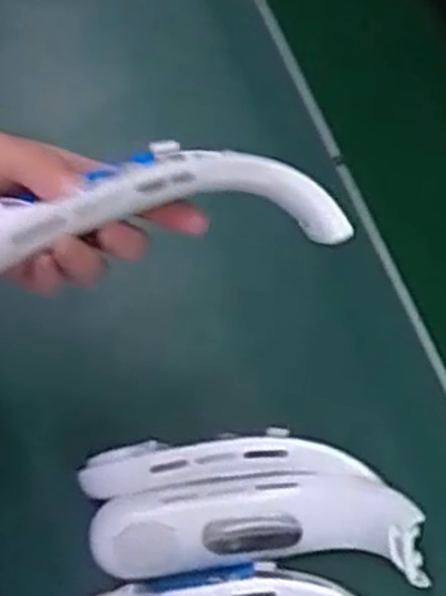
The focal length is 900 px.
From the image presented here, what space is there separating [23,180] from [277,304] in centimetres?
27.9

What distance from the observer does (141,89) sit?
0.751 meters

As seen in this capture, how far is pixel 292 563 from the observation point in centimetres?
59.3

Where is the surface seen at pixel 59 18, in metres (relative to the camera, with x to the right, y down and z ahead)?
(-0.146, -0.246, 0.776)

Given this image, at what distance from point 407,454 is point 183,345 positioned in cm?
17.4

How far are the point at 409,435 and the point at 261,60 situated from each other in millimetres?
328

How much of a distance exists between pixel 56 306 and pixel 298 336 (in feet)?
0.590

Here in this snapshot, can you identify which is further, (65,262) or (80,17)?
(80,17)

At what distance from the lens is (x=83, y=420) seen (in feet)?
2.214

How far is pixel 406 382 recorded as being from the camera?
0.628 m

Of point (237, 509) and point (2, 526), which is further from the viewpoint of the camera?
point (2, 526)

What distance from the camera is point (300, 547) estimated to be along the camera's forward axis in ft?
1.885

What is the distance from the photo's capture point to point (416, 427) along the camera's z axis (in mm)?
626

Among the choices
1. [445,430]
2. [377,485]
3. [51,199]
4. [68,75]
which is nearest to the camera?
[51,199]

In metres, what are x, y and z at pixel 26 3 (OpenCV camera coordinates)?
(-0.176, -0.261, 0.780)

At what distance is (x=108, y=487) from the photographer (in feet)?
1.914

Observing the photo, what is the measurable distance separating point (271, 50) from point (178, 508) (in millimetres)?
383

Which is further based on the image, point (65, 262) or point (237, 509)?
point (237, 509)

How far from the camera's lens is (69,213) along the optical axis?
0.391m

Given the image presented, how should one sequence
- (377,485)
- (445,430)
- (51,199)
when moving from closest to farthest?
(51,199)
(377,485)
(445,430)

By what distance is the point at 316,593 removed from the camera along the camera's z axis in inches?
21.56

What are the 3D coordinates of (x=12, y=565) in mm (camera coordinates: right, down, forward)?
(-137, 171, 636)

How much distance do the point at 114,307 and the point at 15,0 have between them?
1.015 ft
